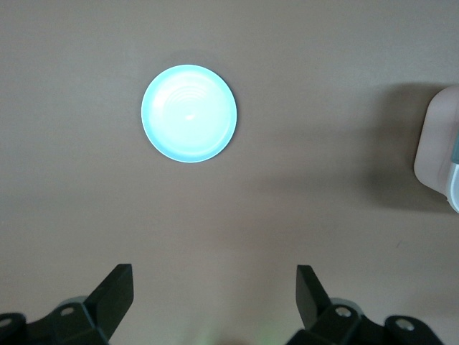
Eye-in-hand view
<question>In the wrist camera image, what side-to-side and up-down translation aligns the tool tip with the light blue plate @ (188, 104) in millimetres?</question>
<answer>74 millimetres left, 167 millimetres up</answer>
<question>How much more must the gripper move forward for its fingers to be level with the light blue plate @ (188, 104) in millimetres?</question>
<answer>394 millimetres</answer>
